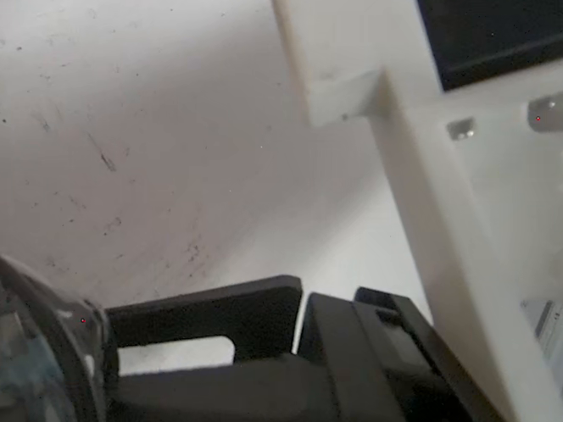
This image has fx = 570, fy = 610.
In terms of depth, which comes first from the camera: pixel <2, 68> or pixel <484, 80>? pixel <484, 80>
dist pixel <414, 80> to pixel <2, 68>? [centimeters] 13.9
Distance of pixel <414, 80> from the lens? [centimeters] 10.6
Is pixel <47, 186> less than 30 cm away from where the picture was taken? yes
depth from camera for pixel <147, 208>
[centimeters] 22.7
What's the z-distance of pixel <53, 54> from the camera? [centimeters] 19.8
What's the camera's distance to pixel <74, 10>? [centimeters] 20.9
